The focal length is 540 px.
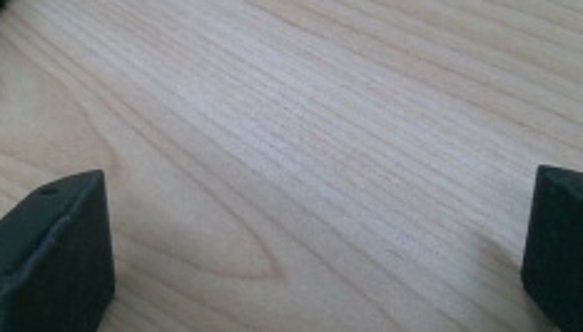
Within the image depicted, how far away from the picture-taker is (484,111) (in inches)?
4.88

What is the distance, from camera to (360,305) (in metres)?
0.103

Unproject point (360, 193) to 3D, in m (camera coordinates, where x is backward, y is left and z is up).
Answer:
(-0.114, -0.014, -0.006)

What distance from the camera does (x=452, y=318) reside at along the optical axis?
0.102 metres

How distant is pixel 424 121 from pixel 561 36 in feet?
0.146

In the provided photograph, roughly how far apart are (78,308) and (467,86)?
0.096 metres

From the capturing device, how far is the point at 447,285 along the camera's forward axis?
0.105 m

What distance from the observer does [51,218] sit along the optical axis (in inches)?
2.78

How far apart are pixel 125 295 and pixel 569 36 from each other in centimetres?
11.9

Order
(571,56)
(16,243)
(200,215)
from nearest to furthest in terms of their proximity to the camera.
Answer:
(16,243)
(200,215)
(571,56)

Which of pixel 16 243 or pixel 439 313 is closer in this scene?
pixel 16 243

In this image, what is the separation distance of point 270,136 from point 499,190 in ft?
0.163

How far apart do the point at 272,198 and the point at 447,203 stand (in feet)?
0.118

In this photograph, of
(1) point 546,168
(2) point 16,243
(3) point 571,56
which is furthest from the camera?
(3) point 571,56

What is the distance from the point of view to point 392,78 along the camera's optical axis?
5.01 inches

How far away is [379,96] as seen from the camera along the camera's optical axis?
0.410 ft

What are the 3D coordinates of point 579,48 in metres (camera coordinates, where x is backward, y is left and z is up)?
(-0.133, -0.070, 0.028)

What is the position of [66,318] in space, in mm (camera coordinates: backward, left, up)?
(-70, 30, -20)

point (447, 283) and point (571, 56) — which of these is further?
point (571, 56)

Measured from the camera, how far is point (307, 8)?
0.136 metres

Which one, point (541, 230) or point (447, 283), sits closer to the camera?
point (541, 230)

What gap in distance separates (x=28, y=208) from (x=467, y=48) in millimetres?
104

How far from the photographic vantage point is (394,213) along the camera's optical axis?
0.366 feet
